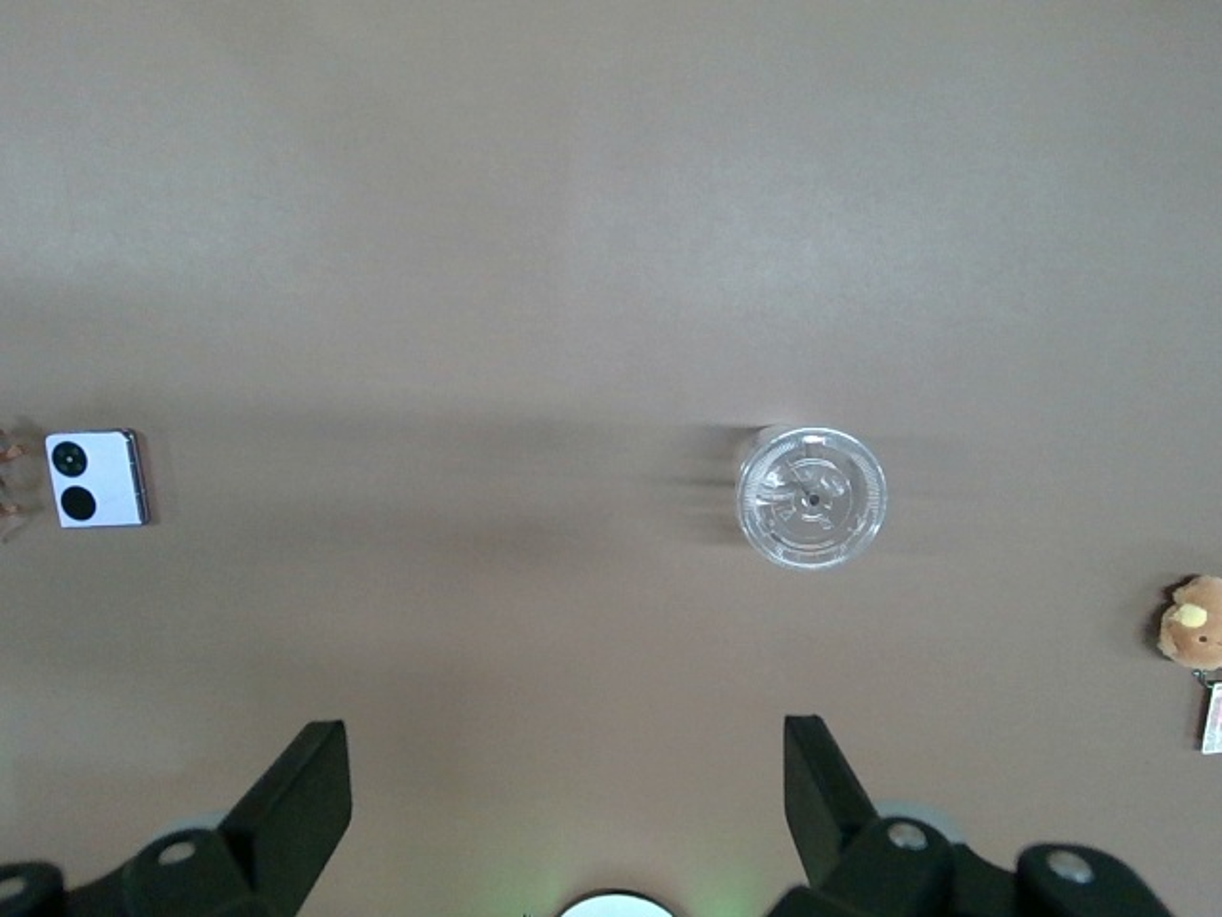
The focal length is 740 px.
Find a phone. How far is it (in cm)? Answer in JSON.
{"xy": [96, 463], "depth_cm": 63.8}
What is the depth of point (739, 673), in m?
0.670
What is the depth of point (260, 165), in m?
0.607
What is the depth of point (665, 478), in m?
0.639
